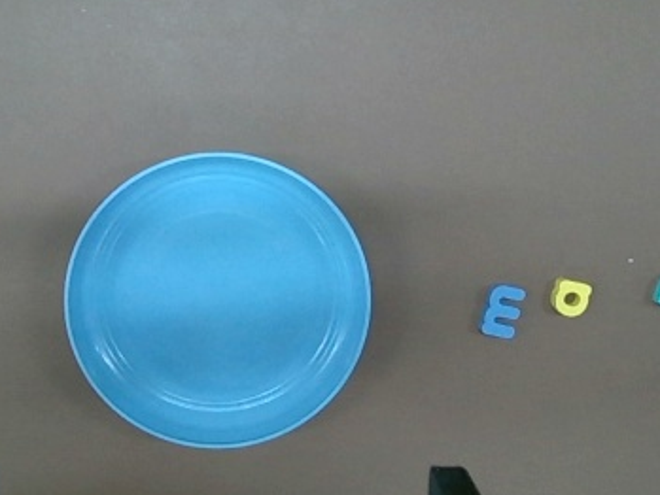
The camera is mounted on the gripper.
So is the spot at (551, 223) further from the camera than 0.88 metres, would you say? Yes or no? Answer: No
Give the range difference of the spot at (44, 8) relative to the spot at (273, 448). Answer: About -0.086 metres
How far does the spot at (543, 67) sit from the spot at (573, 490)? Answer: About 0.311 metres
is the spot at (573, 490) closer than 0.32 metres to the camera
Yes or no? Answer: No
